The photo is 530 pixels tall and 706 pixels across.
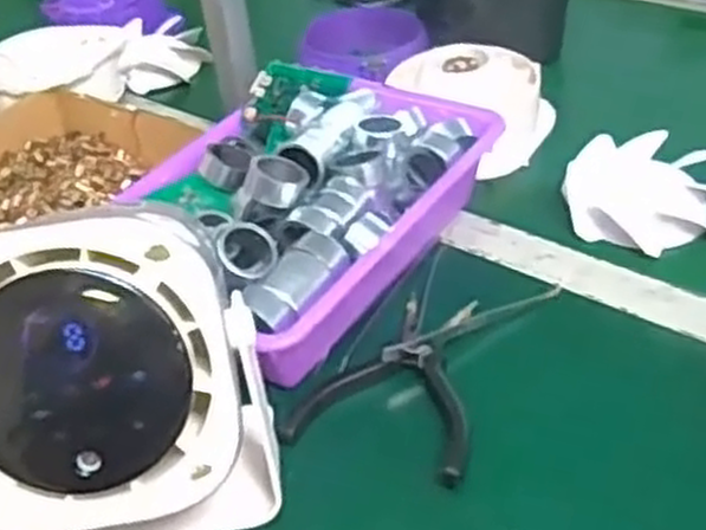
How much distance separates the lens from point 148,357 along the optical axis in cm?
41.9

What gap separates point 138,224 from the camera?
1.385 feet

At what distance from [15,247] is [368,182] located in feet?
0.880

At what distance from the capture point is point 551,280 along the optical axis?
25.07 inches

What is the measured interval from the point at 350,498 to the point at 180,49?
582 millimetres

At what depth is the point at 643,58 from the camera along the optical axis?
1051 mm

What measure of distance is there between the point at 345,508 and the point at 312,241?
0.520ft

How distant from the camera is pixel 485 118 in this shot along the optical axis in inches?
26.09

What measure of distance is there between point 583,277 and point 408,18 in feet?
1.163

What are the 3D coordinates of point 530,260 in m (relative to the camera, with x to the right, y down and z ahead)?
(0.124, -0.004, 0.651)

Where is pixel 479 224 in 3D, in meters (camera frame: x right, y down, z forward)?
(0.094, -0.031, 0.689)

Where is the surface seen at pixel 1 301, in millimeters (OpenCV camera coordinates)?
(-156, 15, 414)

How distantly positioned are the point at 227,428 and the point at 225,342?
0.133 feet

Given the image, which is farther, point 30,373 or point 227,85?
point 227,85

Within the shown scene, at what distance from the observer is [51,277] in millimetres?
413

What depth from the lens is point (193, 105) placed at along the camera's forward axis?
93.5cm

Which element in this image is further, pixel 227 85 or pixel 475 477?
pixel 227 85

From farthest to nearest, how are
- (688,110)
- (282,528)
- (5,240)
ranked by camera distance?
(688,110), (282,528), (5,240)

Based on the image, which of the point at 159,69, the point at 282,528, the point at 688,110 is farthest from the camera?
the point at 688,110

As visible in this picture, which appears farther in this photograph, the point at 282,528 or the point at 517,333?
the point at 517,333

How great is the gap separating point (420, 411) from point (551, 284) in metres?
0.138

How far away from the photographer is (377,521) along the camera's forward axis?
51.6 cm

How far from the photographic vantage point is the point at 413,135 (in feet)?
2.210
